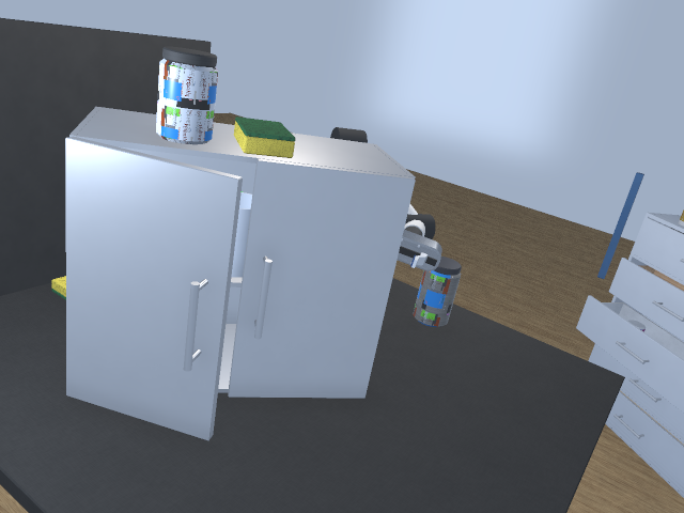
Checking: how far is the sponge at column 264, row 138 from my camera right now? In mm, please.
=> From where the picture was taken, the sponge at column 264, row 138 is about 816 millimeters away.
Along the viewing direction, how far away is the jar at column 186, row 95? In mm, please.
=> From the lens, the jar at column 186, row 95 is about 775 millimeters away.
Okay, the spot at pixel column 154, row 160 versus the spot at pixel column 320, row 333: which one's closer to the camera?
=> In the comparison between the spot at pixel column 154, row 160 and the spot at pixel column 320, row 333, the closer to the camera is the spot at pixel column 154, row 160.
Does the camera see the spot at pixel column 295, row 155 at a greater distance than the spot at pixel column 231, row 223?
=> Yep
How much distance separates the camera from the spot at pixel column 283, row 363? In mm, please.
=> Seen from the camera, the spot at pixel column 283, row 363 lies at a depth of 935 millimeters.
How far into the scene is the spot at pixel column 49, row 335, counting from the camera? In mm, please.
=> The spot at pixel column 49, row 335 appears at a camera distance of 1013 millimeters.
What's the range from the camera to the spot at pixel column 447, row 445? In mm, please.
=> The depth of the spot at pixel column 447, row 445 is 928 millimeters.
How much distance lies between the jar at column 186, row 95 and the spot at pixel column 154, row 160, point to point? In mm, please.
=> Measured point to point, the jar at column 186, row 95 and the spot at pixel column 154, row 160 are 121 millimeters apart.
